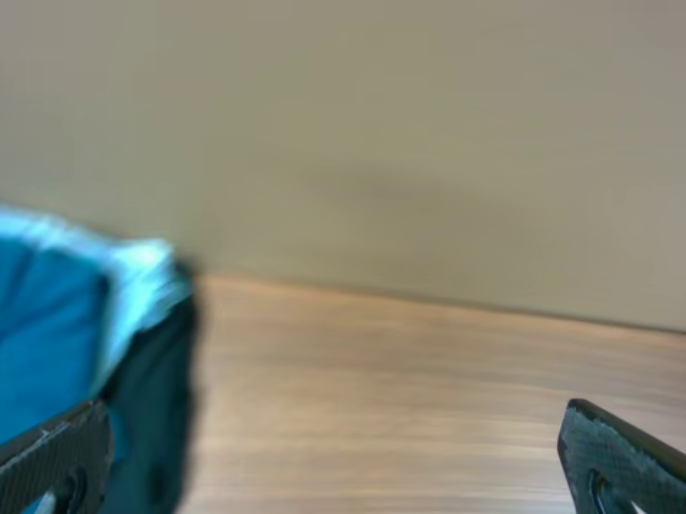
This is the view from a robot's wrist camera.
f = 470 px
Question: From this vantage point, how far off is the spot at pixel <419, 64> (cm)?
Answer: 30.1 centimeters

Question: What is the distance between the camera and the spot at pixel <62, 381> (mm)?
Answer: 357 millimeters

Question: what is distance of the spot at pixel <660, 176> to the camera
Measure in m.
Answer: 0.385 meters

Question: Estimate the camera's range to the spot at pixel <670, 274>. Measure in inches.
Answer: 20.2 inches

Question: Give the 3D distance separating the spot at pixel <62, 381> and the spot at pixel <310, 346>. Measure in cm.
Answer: 23.8 centimeters

